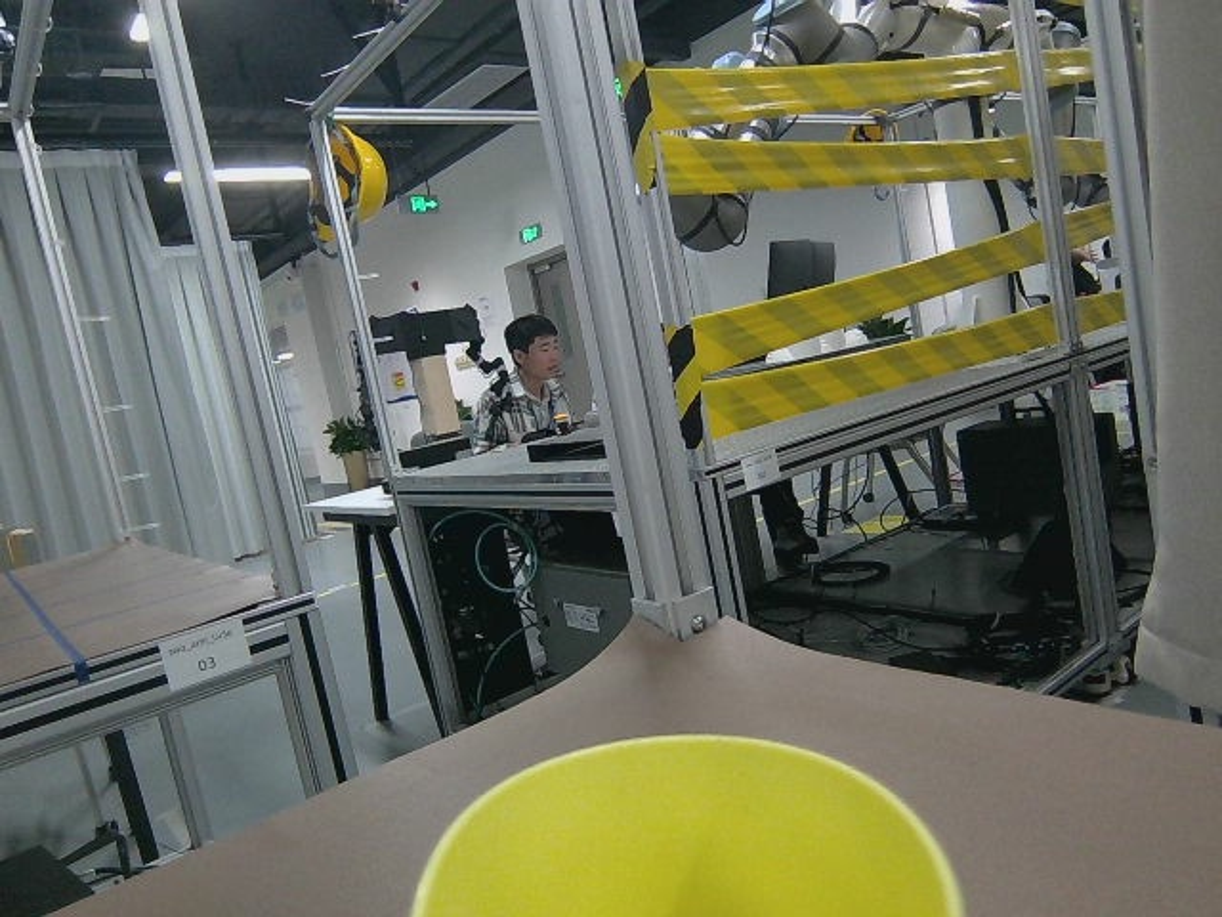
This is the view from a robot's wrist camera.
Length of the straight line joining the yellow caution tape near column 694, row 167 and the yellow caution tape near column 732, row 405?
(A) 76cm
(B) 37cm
(B)
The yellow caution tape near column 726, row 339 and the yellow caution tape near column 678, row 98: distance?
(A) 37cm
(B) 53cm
(A)
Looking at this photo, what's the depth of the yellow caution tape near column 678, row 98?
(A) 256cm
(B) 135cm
(B)
